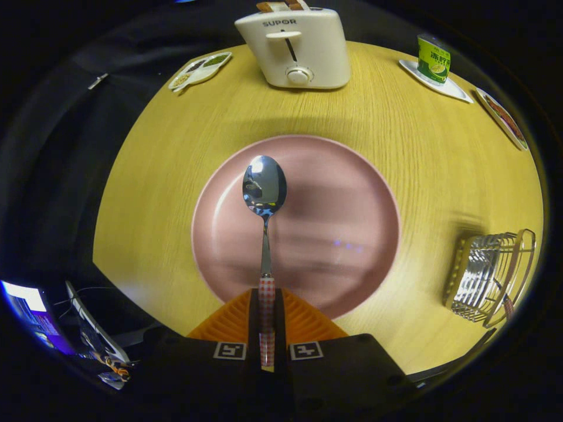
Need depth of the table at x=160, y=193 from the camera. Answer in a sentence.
That's 25.7 centimeters.

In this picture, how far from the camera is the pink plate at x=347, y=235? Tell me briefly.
Maybe 18.1 centimeters.

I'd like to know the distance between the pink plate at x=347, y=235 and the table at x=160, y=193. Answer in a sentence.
I get 27.1 centimeters.

